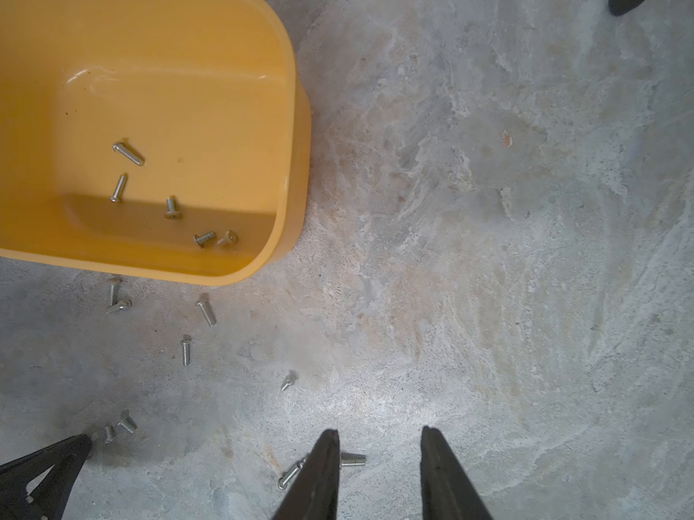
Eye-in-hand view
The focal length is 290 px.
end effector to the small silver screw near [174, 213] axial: 0.179 m
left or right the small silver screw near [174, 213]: left
